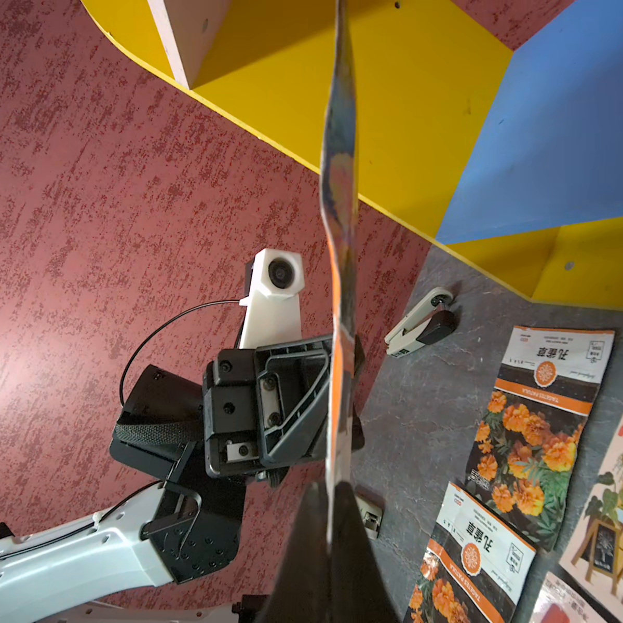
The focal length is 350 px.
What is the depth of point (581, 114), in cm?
22.5
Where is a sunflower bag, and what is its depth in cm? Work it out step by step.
Pixel: (521, 461)
Endpoints: (484, 413), (579, 440)
Span in pixels = √((579 - 484)² + (440 - 413)²) = 99 px
Real span ≈ 9.7 cm
Depth = focal length × real span / span in pixels = 350 × 9.7 / 99 = 34.3 cm
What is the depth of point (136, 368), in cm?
62.9
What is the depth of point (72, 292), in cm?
60.3
